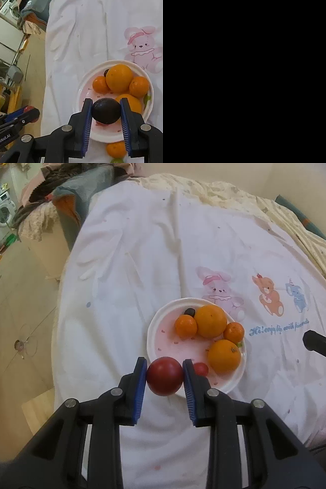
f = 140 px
Prompt: If you measured from the camera, how much farther would the plate at (83, 84) be than the dark plum at (106, 111)?
A) 384 mm
B) 107 mm
C) 164 mm
D) 251 mm
Response: D) 251 mm

Prompt: the camera and the point at (139, 44) less than 430 mm apart?
A) No
B) Yes
Response: B) Yes

Prompt: What's nearer the camera in this picture, the point at (43, 63) or the point at (81, 114)?
A) the point at (43, 63)
B) the point at (81, 114)
Response: B) the point at (81, 114)

Prompt: between the point at (145, 2) and the point at (12, 44) which is further from camera
A) the point at (145, 2)
B) the point at (12, 44)
Response: B) the point at (12, 44)

Prompt: From this vantage point, how far off is the point at (146, 130)?
A) 72 mm
B) 101 mm
Response: A) 72 mm

Prompt: distance from camera to the point at (14, 63)?
A) 3451 mm
B) 1511 mm
C) 2284 mm
Response: C) 2284 mm

